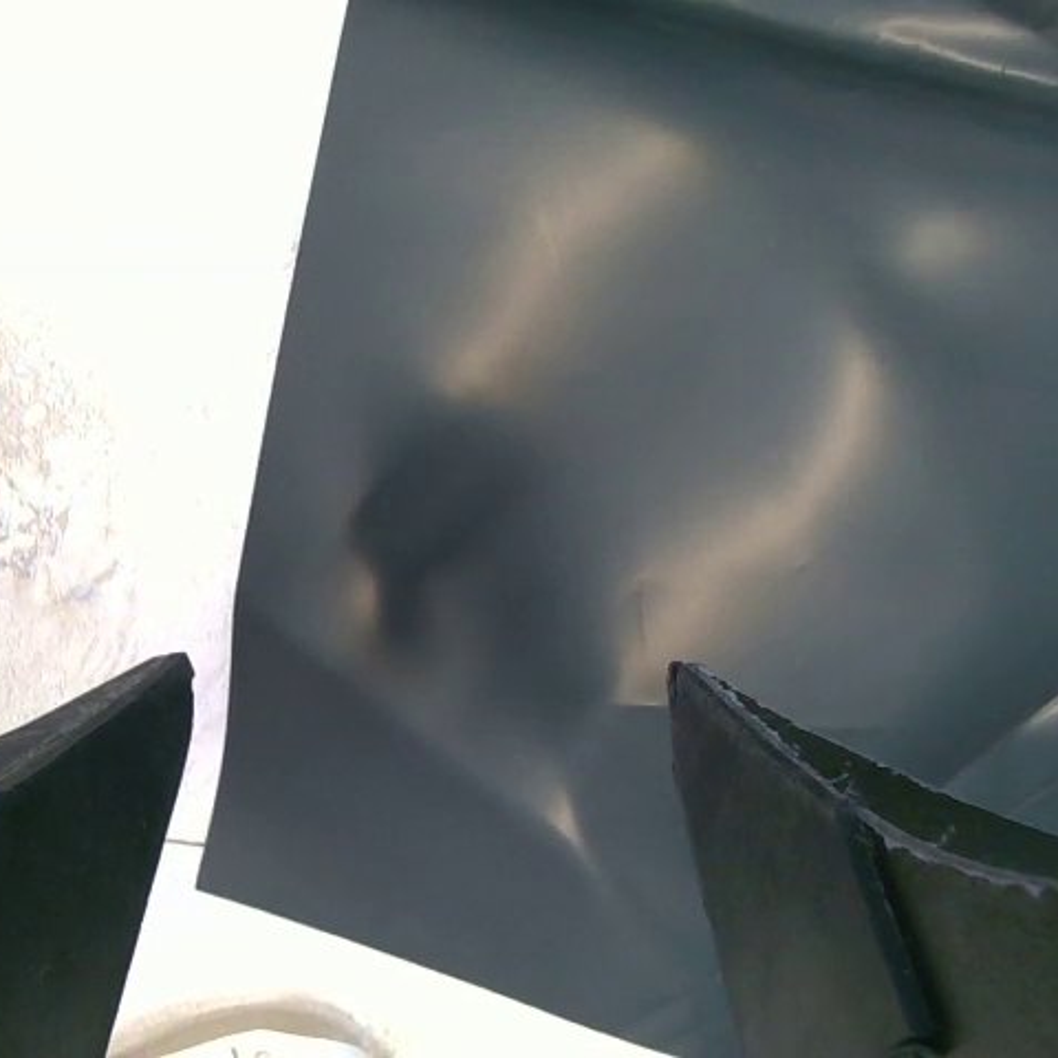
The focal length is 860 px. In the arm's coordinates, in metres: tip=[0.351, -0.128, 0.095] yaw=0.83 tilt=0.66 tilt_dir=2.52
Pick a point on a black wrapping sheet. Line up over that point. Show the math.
Black wrapping sheet: at (728, 336)
Where the gripper would land: (468, 574)
Offset right in the image ≈ 0.064 m
Offset up in the image ≈ 0.062 m
Image right, in the arm's axes = (cos(yaw), sin(yaw)) = (cos(0.83), sin(0.83)) = (0.675, 0.738)
Image up, in the arm's axes = (-sin(yaw), cos(yaw)) = (-0.738, 0.675)
Move = offset right · image right + offset up · image up = 0.064 · (0.675, 0.738) + 0.062 · (-0.738, 0.675) = (-0.003, 0.089) m
Target = tip + move = (0.351, -0.128) + (-0.003, 0.089) = (0.348, -0.039) m
Distance to move = √((-0.003)² + 0.089²) = 0.089 m
Lined up before the move (within 0.02 m)? 0.089 ≥ 0.02, so no
